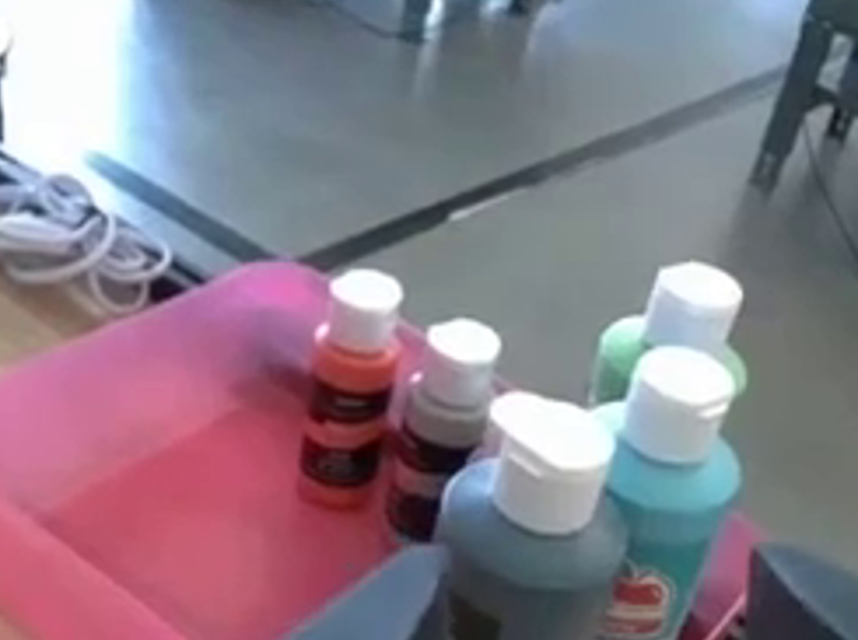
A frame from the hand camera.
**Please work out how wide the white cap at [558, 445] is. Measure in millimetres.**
Roughly 27 millimetres

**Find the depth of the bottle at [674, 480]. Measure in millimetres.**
Roughly 315 millimetres

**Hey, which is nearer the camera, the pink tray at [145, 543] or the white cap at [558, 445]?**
The white cap

